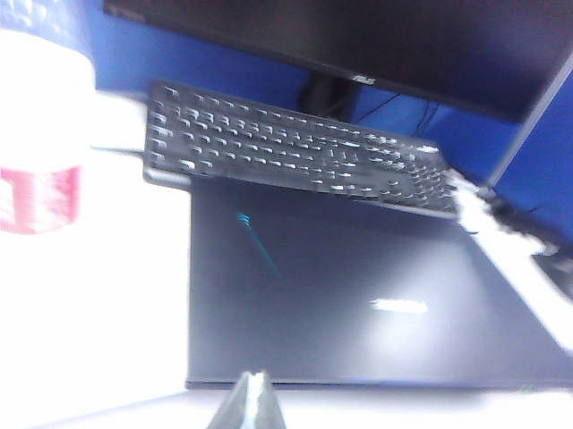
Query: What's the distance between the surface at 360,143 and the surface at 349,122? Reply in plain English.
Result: I'd say 5.9cm.
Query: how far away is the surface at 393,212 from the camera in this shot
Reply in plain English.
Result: 49.3cm, roughly.
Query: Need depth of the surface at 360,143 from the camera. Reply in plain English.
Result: It's roughly 57.9cm from the lens.
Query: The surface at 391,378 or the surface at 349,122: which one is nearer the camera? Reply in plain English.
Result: The surface at 391,378 is closest.
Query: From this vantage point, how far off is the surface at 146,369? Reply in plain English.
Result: I'd say 25.4cm.
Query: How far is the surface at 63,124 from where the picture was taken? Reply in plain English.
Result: 23.7cm, roughly.
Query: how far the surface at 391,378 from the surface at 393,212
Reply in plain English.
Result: About 24.6cm, straight-line.
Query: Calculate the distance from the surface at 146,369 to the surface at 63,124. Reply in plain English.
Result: Roughly 15.5cm.
